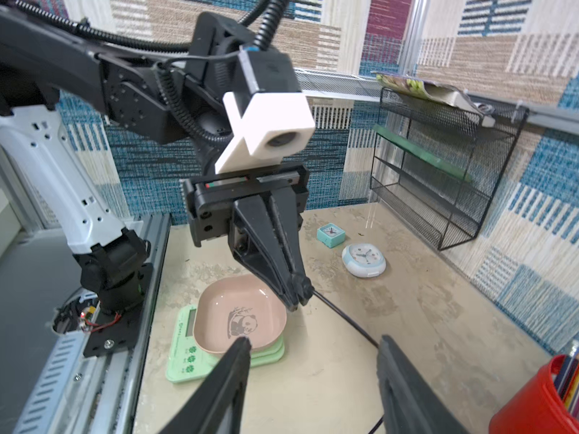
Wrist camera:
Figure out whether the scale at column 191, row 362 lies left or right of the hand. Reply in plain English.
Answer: In this image, the scale at column 191, row 362 sits on the gripper's left.
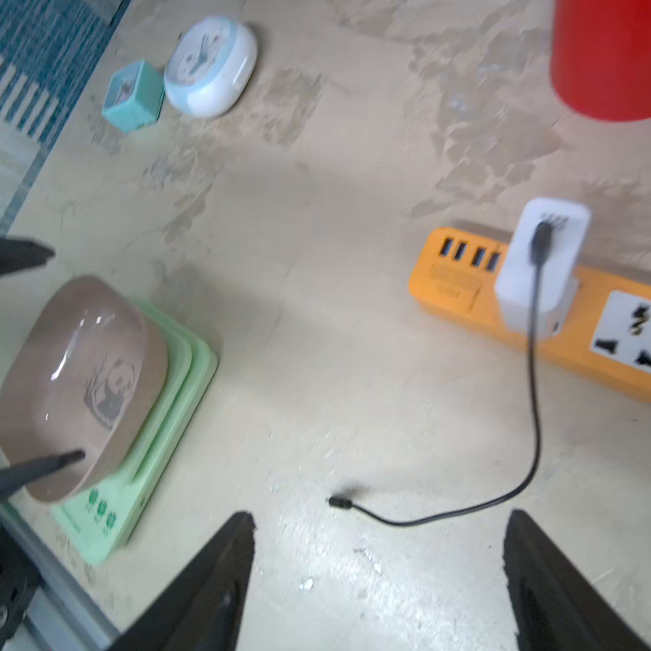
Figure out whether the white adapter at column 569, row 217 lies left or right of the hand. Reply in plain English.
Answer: In this image, the white adapter at column 569, row 217 sits on the gripper's right.
